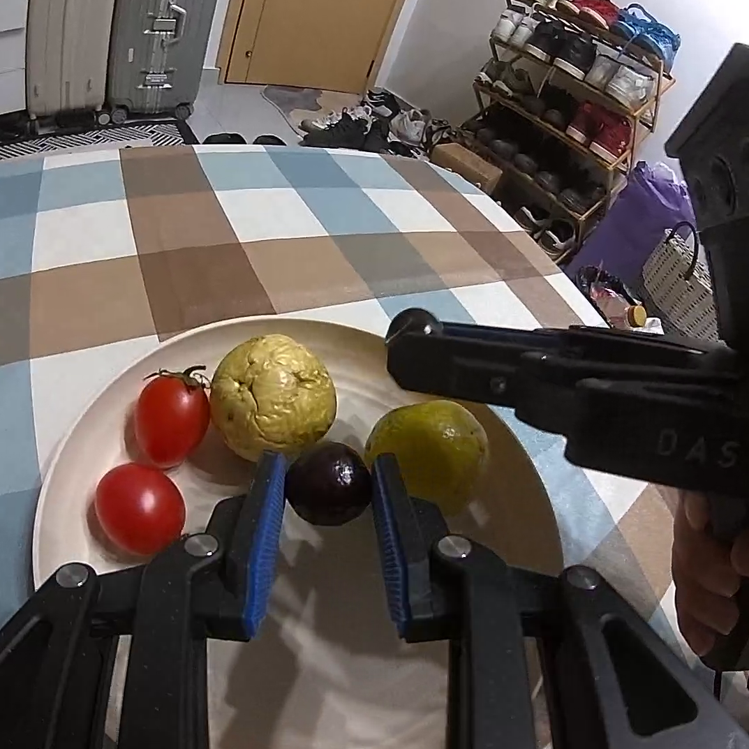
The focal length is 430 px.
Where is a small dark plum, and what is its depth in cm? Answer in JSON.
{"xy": [327, 485], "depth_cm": 12.2}
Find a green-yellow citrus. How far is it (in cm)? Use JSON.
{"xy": [434, 454], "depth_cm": 16.2}
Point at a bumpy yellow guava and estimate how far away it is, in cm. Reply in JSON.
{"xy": [273, 398], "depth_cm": 15.9}
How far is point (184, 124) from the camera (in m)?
1.541
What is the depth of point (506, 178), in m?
1.633
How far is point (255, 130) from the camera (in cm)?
171.8
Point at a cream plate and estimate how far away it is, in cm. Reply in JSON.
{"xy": [75, 475], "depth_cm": 14.3}
